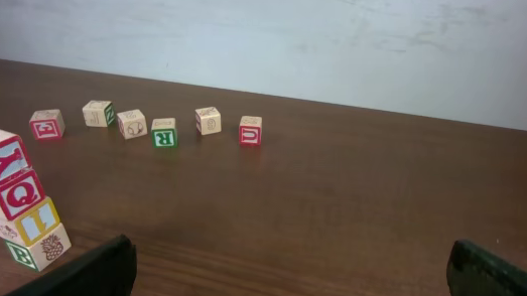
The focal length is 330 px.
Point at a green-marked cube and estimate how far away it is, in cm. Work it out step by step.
Location: (164, 125)
Opposite edges: (163, 119), (165, 147)
Size in the image = sqrt((165 - 163)**2 + (147 - 119)**2) = 28 px
Actual size ~ 3.9 cm
Distance from the camera = focal length * actual size / size in the image = 330 * 3.9 / 28 = 46.0 cm
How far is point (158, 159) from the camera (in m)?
0.43
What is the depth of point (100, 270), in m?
0.08
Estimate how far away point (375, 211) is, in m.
0.37
